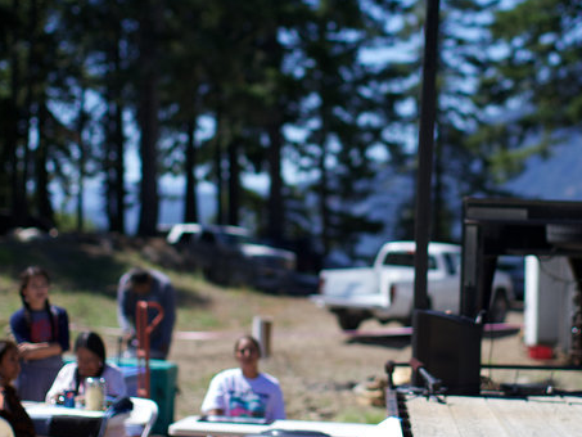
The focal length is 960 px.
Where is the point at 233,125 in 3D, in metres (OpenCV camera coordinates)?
(-1.94, -3.19, 33.04)

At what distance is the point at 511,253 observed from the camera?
6.71 metres

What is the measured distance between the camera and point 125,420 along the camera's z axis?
6.87 meters

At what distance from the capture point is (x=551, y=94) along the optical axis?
90.3 feet

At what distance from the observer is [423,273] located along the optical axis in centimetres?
710

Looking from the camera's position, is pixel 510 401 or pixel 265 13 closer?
pixel 510 401

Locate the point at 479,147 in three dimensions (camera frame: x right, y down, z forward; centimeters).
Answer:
(639, -241, 3186)

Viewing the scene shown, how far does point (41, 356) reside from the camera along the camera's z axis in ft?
25.5

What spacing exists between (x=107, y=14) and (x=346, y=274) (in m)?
14.5

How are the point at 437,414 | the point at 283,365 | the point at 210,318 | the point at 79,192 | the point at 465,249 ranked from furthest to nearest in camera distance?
the point at 79,192
the point at 210,318
the point at 283,365
the point at 465,249
the point at 437,414

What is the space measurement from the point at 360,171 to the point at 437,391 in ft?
107

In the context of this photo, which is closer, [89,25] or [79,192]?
[89,25]

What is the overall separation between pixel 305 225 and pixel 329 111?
333 inches

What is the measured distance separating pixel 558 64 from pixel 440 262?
36.5ft

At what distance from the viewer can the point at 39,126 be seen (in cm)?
3729

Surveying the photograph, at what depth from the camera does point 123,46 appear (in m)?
33.6

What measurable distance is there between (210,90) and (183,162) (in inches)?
326

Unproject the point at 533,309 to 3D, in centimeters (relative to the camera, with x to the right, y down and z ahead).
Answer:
(392, 147, 1518)

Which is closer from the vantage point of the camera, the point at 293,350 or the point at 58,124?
the point at 293,350

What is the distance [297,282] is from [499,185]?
39.8ft

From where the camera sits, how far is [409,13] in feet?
130

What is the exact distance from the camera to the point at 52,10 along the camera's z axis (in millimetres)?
37878

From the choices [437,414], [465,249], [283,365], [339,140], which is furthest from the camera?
[339,140]
